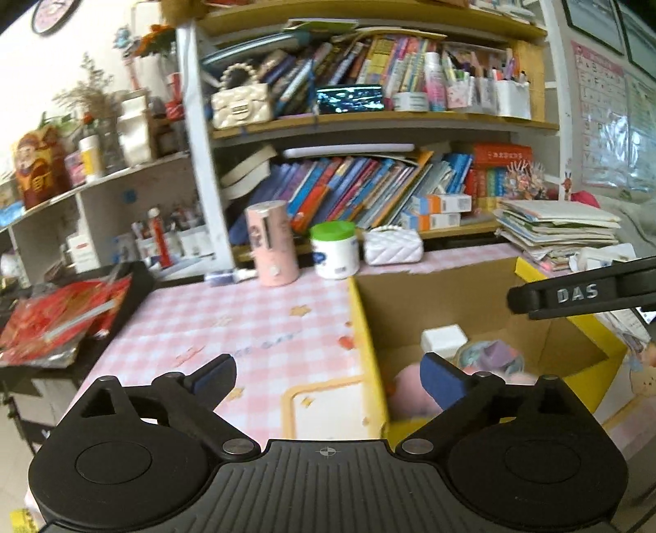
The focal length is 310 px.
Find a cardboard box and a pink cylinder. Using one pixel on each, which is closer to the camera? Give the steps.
Cardboard box: pixel (429, 204), depth ≈ 71.0 cm
Pink cylinder: pixel (269, 230), depth ≈ 57.7 cm
Comparison: 57.7 < 71.0
Answer: pink cylinder
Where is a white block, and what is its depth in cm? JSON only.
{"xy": [445, 341], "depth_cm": 37.4}
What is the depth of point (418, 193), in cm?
74.7
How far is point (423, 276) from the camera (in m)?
0.369
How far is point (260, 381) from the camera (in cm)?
38.9
